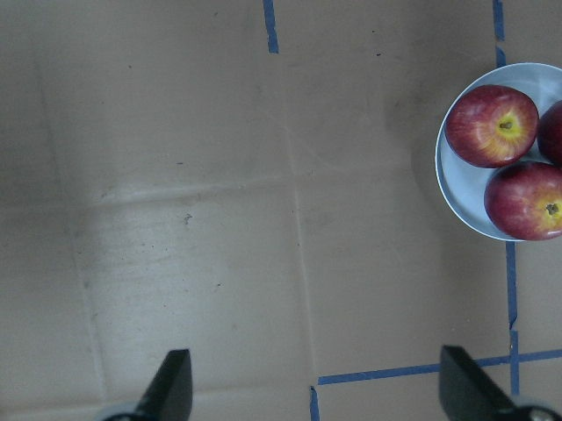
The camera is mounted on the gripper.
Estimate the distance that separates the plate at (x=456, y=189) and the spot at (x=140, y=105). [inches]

13.8 inches

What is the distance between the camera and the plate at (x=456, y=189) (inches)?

17.3 inches

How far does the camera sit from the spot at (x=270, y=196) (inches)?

17.5 inches

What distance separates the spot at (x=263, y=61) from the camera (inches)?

16.8 inches

